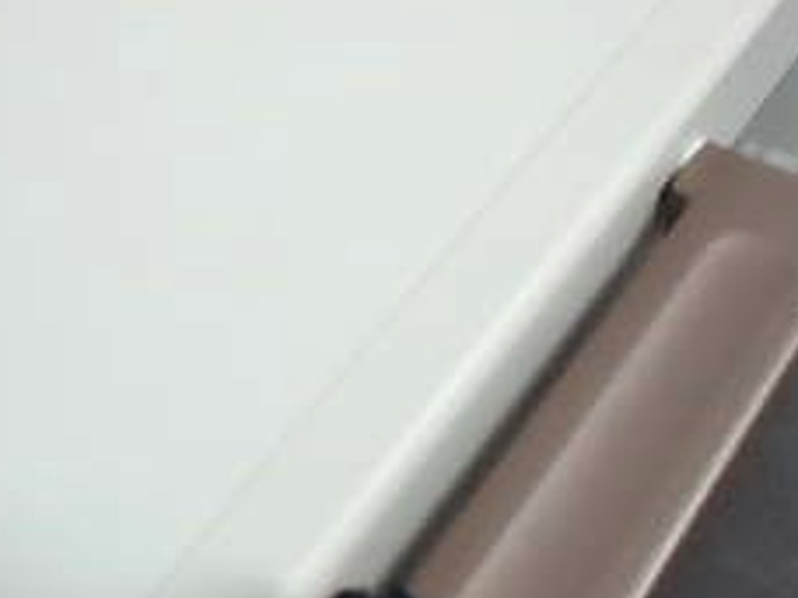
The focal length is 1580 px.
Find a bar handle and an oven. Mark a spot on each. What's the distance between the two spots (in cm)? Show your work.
Bar handle: pixel (642, 431), depth ≈ 18.8 cm
Oven: pixel (103, 113), depth ≈ 20.3 cm
Gap in the image plane ≈ 7.7 cm
Depth gap = 20.3 - 18.8 = 1.5 cm
Total distance = sqrt(gap in the image plane^2 + depth gap^2) = sqrt(7.7^2 + 1.5^2) = 7.8 cm
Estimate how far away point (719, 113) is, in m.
0.223
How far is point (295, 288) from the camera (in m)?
0.184
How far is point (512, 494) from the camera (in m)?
0.182
